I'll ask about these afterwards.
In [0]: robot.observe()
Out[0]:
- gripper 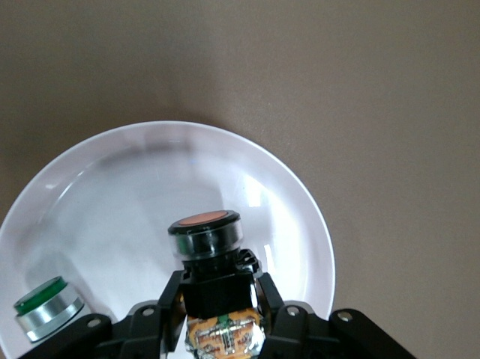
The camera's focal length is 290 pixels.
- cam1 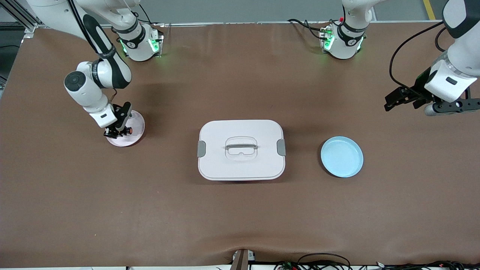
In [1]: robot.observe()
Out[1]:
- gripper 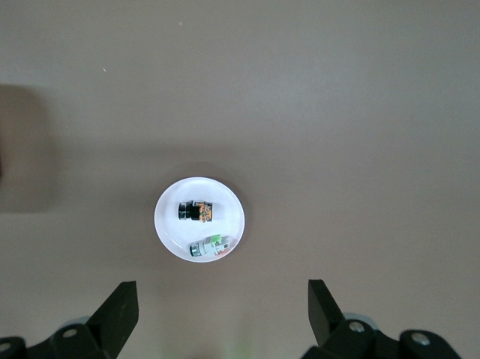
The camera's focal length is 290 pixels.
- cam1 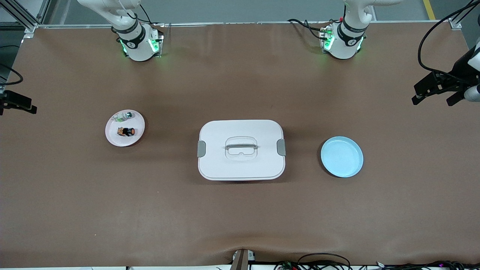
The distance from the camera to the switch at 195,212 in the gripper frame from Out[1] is 57 centimetres.
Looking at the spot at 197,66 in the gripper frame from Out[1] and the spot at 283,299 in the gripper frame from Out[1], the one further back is the spot at 283,299 in the gripper frame from Out[1].
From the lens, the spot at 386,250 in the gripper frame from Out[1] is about 62 centimetres away.
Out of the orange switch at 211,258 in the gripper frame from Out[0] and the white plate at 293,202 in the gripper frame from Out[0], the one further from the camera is the white plate.
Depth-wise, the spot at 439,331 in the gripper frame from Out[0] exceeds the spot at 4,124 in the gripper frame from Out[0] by 5 centimetres.
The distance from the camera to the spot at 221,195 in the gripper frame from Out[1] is 59 centimetres.
